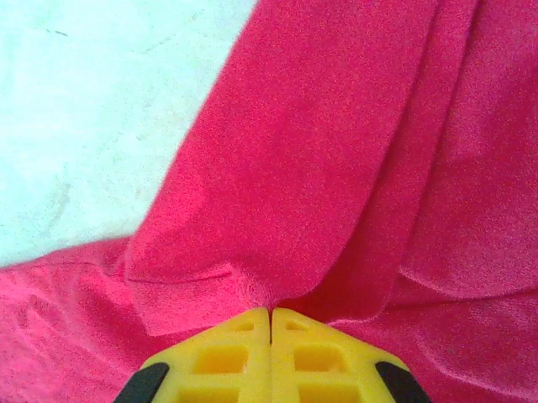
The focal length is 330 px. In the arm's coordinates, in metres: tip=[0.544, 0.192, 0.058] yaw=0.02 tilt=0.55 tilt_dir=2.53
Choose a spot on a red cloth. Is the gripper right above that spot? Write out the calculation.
Red cloth: pixel (350, 185)
Where the gripper would land: (292, 303)
Error right in the image: about 0.015 m
Error up in the image: about 0.038 m
Image right, in the arm's axes = (cos(yaw), sin(yaw)) = (cos(0.02), sin(0.02)) = (1.000, 0.020)
Image up, in the arm's axes = (-sin(yaw), cos(yaw)) = (-0.020, 1.000)
Move = error right * image right + error up * image up = 0.015 * (1.000, 0.020) + 0.038 * (-0.020, 1.000) = (0.014, 0.038) m
New position = tip + move = (0.544, 0.192) + (0.014, 0.038) = (0.558, 0.230) m
Length of the move = sqrt(0.014^2 + 0.038^2) = 0.040 m
Lined up (within 0.02 m)? 0.040 >= 0.02, so no
